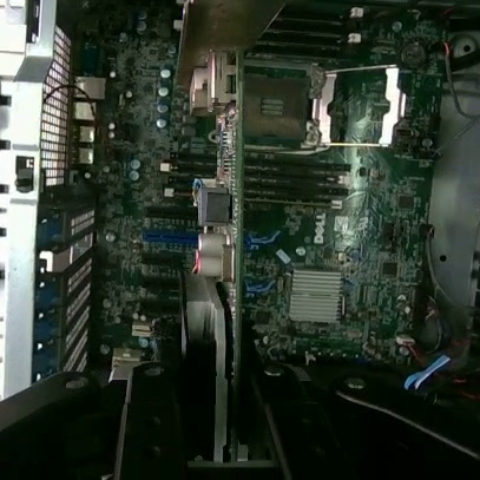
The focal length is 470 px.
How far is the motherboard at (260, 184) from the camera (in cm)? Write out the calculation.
True size ≈ 29.8 cm
Edge pixels: (85, 179), (430, 190)
Size in the image = sqrt((430 - 85)^2 + (190 - 179)^2) = 345 px
Distance from the camera = focal length * true size / size in the image = 470 * 29.8 / 345 = 40.6 cm
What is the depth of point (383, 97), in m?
0.393
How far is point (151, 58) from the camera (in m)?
0.395
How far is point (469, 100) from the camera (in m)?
0.403
